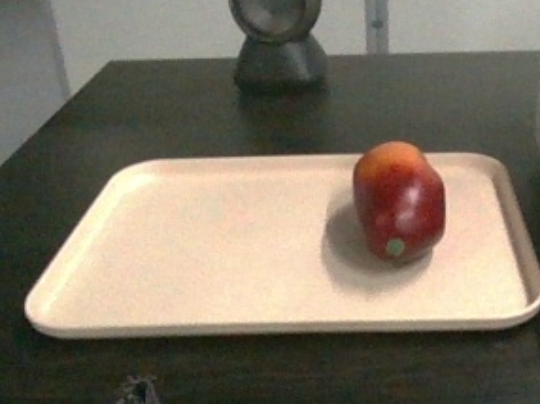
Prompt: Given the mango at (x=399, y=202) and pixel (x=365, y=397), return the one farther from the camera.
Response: the mango at (x=399, y=202)

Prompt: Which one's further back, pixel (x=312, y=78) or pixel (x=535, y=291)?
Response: pixel (x=312, y=78)

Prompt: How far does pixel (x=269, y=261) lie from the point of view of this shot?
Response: approximately 50.0 cm

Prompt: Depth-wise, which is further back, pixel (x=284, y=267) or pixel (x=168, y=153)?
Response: pixel (x=168, y=153)

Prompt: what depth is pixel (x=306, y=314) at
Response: approximately 44.2 cm

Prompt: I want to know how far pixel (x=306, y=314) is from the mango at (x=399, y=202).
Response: approximately 8.7 cm

